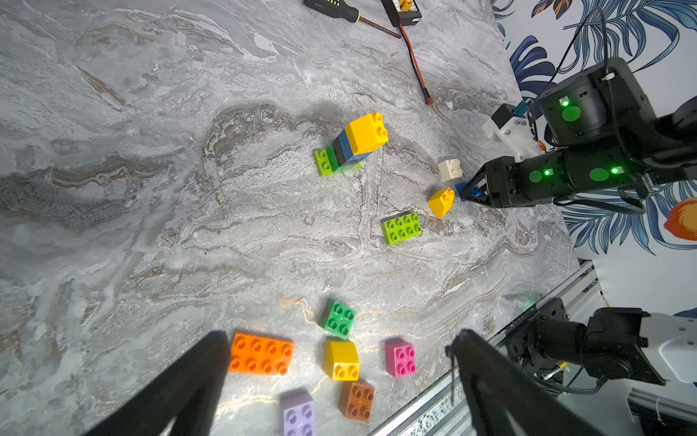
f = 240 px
- The spot at (149, 49) nearer to the lens than the spot at (616, 351)?
- Yep
- Taking 200 mm as the threshold, is the spot at (434, 213) beyond it from the camera?
- Yep
- Let me know whether the spot at (382, 363) is farther from the camera than 200 mm.
- Yep
- How far away does the spot at (93, 317) sit from the point where this was shot?
- 208 mm
- Find the depth of the spot at (399, 122).
- 412 mm
